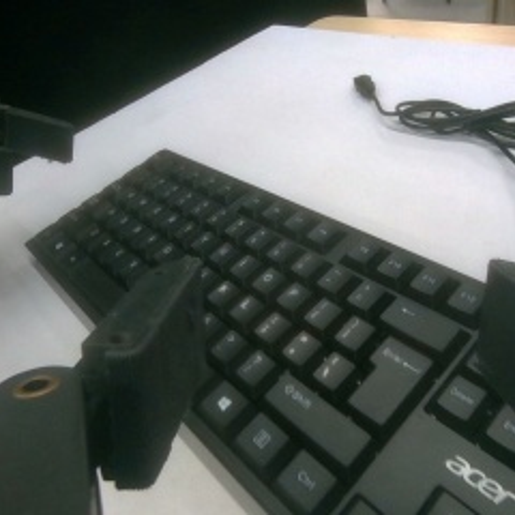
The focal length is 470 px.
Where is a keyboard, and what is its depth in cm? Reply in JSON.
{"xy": [348, 413], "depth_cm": 17.8}
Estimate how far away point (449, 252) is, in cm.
25.1
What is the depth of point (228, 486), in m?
0.18
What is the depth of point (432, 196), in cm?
28.7
